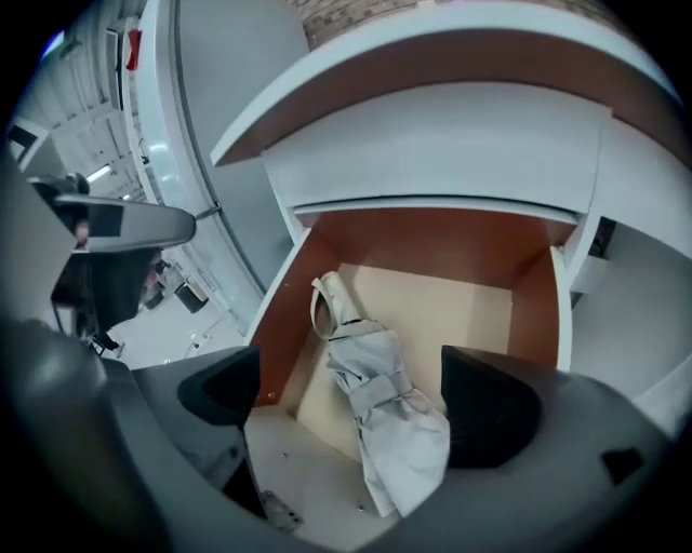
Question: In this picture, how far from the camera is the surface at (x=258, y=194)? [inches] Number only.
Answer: 15.4

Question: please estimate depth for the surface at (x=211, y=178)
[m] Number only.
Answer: 0.275

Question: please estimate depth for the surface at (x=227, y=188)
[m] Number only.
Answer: 0.314

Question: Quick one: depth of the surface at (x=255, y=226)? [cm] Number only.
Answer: 40.4

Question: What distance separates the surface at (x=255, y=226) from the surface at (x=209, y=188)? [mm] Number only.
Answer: 153

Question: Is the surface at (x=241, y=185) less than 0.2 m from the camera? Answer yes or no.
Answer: no

